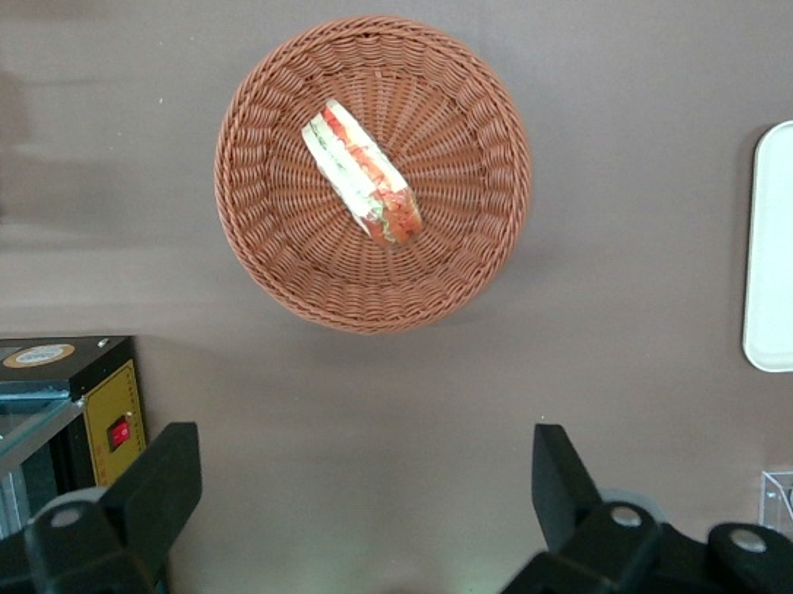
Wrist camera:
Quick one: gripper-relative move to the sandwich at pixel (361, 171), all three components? Left 29 mm, then up 66 mm, then forward 320 mm
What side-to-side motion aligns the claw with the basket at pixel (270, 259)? Left 125 mm
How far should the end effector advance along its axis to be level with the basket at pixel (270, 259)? 394 mm
